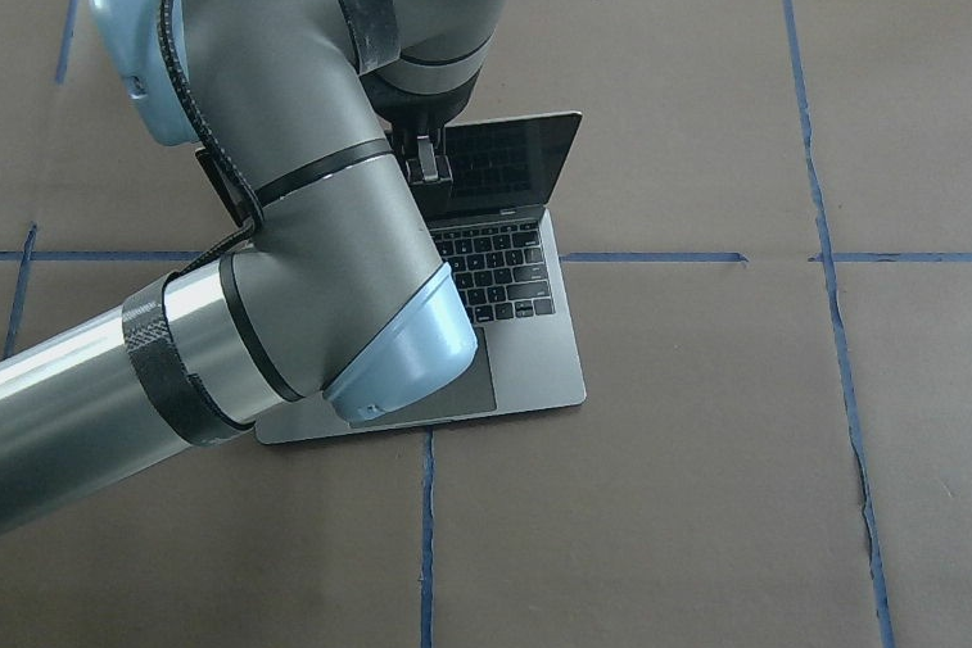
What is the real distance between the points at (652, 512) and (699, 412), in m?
0.11
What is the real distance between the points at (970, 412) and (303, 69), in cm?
74.5
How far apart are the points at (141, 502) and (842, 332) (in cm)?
67.8
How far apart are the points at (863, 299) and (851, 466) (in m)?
0.17
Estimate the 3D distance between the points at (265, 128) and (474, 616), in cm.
51.9
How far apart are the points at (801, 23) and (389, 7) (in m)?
0.78
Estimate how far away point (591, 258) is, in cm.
89.7
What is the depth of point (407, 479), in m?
0.82
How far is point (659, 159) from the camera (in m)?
0.94
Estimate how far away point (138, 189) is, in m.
0.92
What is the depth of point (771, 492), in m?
0.82
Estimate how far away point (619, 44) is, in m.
0.99
